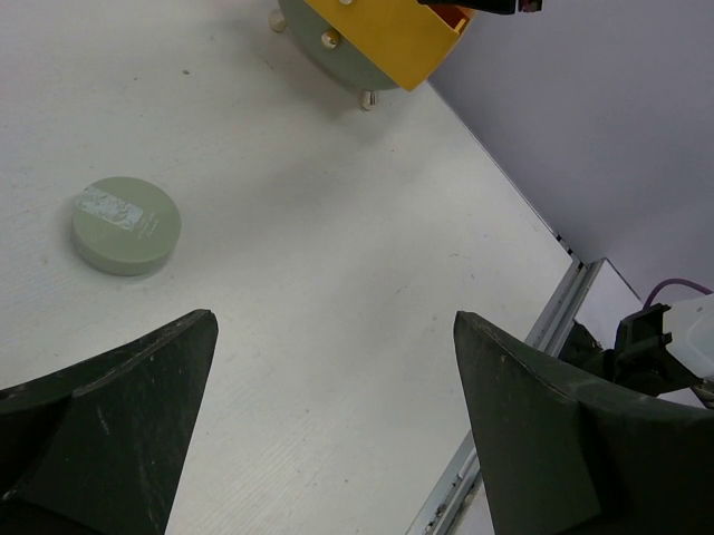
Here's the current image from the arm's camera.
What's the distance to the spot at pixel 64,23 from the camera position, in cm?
41.1 cm

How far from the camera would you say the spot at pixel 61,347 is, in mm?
301 mm

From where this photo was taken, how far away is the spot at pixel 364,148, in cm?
55.6 cm

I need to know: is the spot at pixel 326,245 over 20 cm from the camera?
Yes

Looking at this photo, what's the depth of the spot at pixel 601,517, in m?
0.066 m

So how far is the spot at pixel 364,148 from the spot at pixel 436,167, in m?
0.122 m

